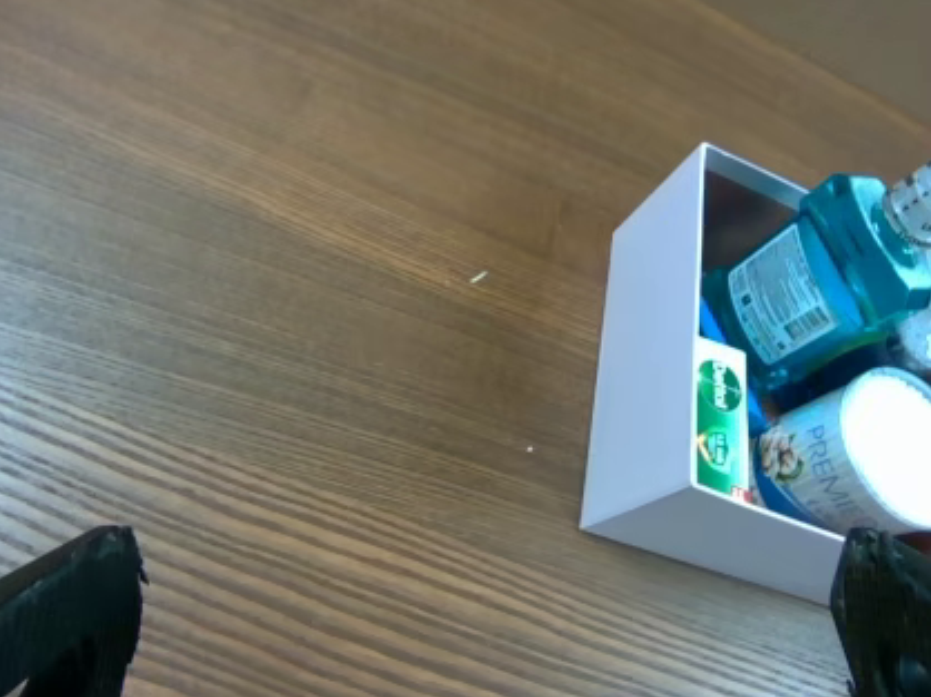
> Depth reading at the teal bottle at (x=814, y=297) (centimeters)? A rough figure will do.
36 cm
> Please say whether the teal bottle at (x=814, y=297) lies to the right of the robot's hand.
Yes
